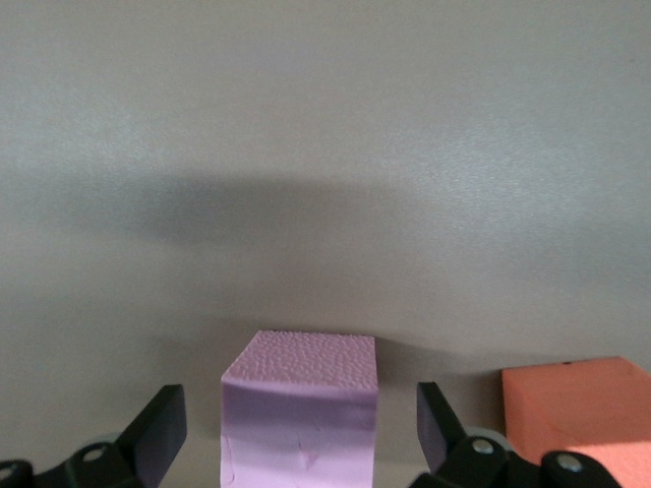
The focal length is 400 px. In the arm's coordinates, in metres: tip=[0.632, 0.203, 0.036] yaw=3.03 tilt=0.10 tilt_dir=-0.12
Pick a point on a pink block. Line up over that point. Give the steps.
Pink block: pixel (299, 402)
Spot straight below the gripper: (301, 388)
Offset right in the image ≈ 0.002 m
Offset up in the image ≈ 0.003 m
Image right, in the arm's axes = (cos(yaw), sin(yaw)) = (cos(3.03), sin(3.03)) = (-0.994, 0.111)
Image up, in the arm's axes = (-sin(yaw), cos(yaw)) = (-0.111, -0.994)
Move = offset right × image right + offset up × image up = 0.002 × (-0.994, 0.111) + 0.003 × (-0.111, -0.994) = (-0.002, -0.003) m
Target = tip + move = (0.632, 0.203) + (-0.002, -0.003) = (0.630, 0.200) m
Distance to move = √((-0.002)² + (-0.003)²) = 0.004 m
Already lined up (within 0.02 m)? 0.004 < 0.02, so yes
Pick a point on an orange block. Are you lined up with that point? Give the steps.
Orange block: pixel (574, 413)
Spot straight below the gripper: (301, 388)
Offset right in the image ≈ 0.111 m
Offset up in the image ≈ -0.010 m
Image right, in the arm's axes = (cos(yaw), sin(yaw)) = (cos(3.03), sin(3.03)) = (-0.994, 0.111)
Image up, in the arm's axes = (-sin(yaw), cos(yaw)) = (-0.111, -0.994)
Move = offset right × image right + offset up × image up = 0.111 × (-0.994, 0.111) + (-0.010) × (-0.111, -0.994) = (-0.109, 0.022) m
Target = tip + move = (0.632, 0.203) + (-0.109, 0.022) = (0.523, 0.225) m
Distance to move = √((-0.109)² + 0.022²) = 0.111 m
Lined up (within 0.02 m)? 0.111 ≥ 0.02, so no
